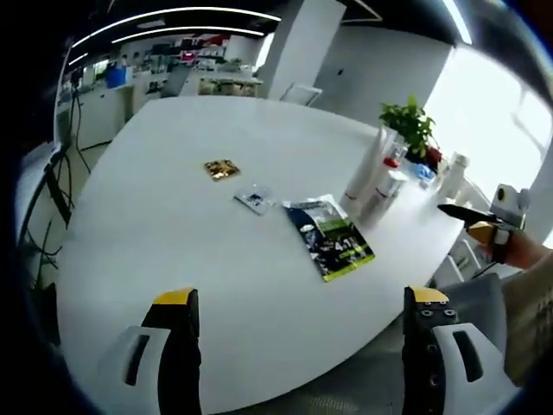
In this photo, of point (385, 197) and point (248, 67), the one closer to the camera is point (385, 197).
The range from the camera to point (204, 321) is 15.6 centimeters.
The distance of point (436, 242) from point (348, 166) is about 36.4 centimeters.
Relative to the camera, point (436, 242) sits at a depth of 41.4 centimeters.
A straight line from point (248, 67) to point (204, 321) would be 530.2 centimeters long.
